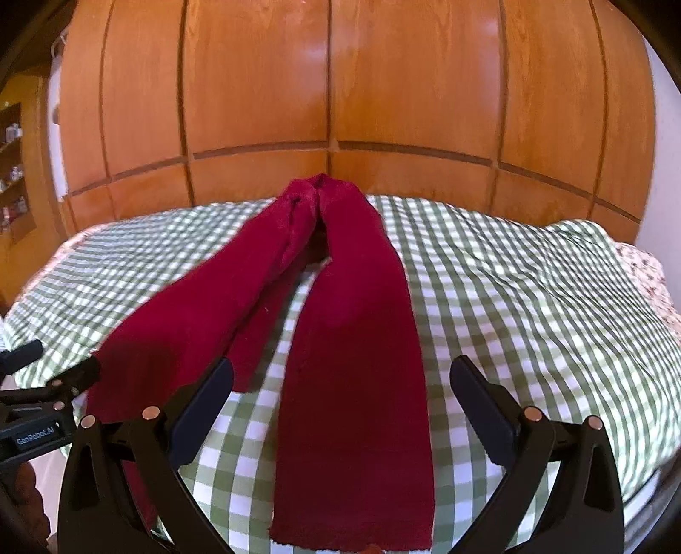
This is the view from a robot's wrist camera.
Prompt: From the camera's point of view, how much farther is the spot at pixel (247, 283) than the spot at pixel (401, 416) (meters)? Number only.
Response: 0.107

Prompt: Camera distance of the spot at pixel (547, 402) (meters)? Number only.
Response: 0.159

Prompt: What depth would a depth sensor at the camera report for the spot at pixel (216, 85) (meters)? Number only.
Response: 0.458

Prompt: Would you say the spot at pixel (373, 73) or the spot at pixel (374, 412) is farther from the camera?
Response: spot at pixel (373, 73)

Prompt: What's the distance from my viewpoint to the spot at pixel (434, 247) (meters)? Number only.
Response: 0.378

